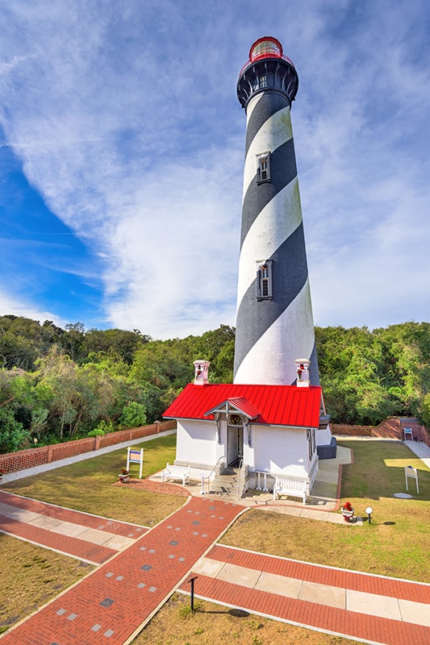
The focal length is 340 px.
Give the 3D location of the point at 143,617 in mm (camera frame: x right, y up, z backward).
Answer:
(-1377, -5653, -6441)

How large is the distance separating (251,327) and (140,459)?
27.9ft

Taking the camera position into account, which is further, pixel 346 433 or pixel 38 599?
pixel 346 433

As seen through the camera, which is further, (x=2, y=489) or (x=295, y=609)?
(x=2, y=489)

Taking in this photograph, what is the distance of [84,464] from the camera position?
682 inches

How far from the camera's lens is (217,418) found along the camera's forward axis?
1475cm

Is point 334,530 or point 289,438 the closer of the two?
point 334,530

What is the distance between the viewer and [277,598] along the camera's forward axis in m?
7.07

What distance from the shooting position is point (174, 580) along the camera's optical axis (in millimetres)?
7629

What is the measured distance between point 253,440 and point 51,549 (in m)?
8.18

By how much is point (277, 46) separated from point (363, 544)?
25.8m

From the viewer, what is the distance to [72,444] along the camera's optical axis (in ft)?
61.7

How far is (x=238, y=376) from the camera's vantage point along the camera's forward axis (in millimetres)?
18438

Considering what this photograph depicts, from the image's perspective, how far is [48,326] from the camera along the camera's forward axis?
186ft

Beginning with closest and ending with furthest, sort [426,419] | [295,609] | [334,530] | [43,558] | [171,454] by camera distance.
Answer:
1. [295,609]
2. [43,558]
3. [334,530]
4. [171,454]
5. [426,419]

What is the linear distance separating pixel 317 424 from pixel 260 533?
4.70m

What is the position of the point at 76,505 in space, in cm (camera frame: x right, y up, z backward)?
(-499, -658, -1209)

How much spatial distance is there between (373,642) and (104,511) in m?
8.73

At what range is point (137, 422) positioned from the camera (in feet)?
82.9

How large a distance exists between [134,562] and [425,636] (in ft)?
20.4

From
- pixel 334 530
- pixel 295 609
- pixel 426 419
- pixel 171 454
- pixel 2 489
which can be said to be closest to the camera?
pixel 295 609

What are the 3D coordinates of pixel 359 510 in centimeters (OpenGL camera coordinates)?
(516, -673, -1200)

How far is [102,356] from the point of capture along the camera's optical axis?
46250 millimetres
